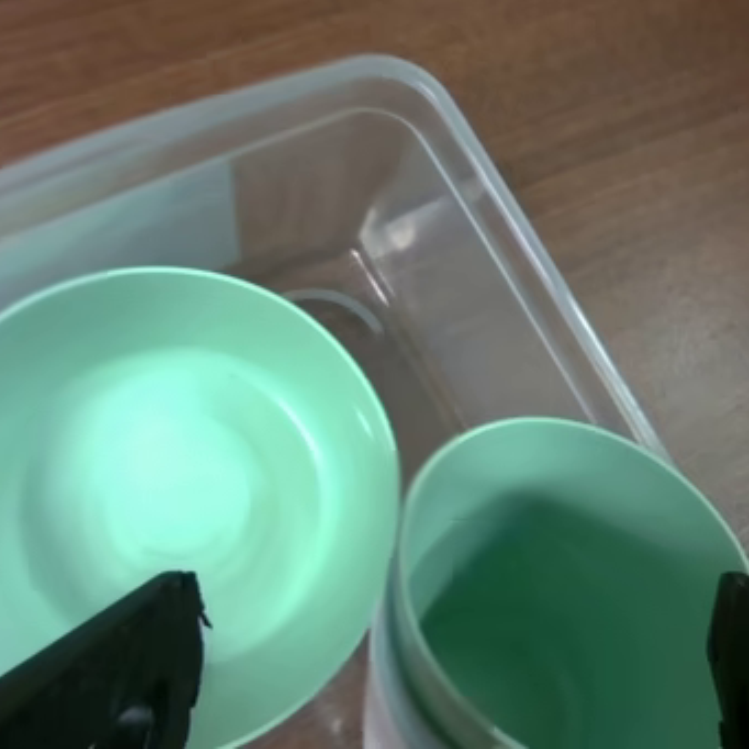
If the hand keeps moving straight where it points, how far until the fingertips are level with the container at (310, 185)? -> Approximately 5.6 inches.
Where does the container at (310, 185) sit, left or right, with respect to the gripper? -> Should be left.
